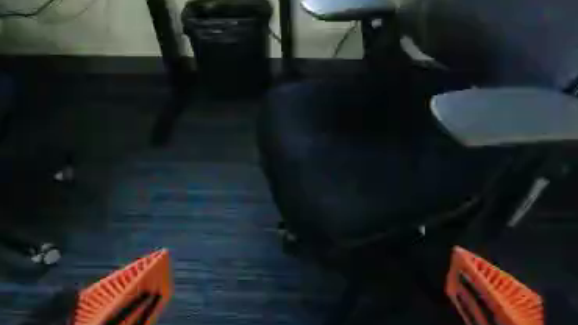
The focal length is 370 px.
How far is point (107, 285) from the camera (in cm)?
14.3
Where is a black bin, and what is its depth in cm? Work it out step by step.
Pixel: (227, 28)
Edges: (192, 47), (267, 47)
Size in pixels = 267 - 192 = 75 px
Real size ≈ 32.1 cm
Distance = focal length × real size / size in pixels = 370 × 32.1 / 75 = 158.4 cm
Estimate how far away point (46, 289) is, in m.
1.110
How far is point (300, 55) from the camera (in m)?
1.847
